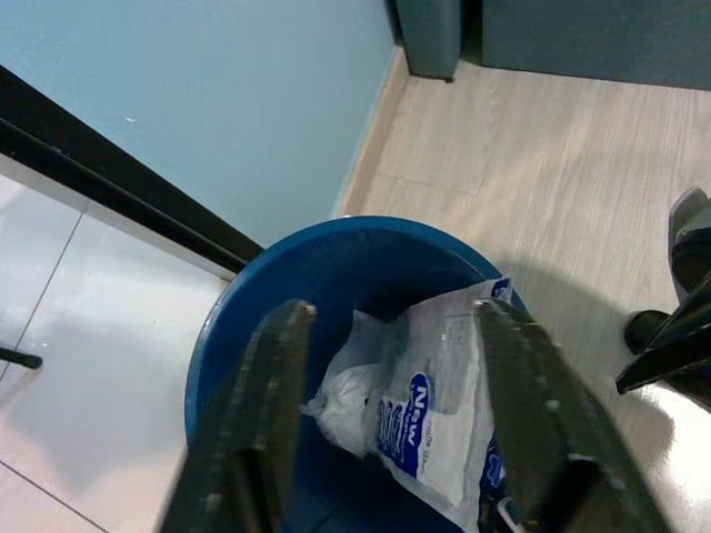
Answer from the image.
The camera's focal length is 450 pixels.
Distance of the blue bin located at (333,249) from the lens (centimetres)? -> ~43.9 centimetres
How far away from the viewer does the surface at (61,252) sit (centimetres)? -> ~88.6 centimetres
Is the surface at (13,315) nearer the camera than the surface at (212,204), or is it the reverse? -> The surface at (212,204)
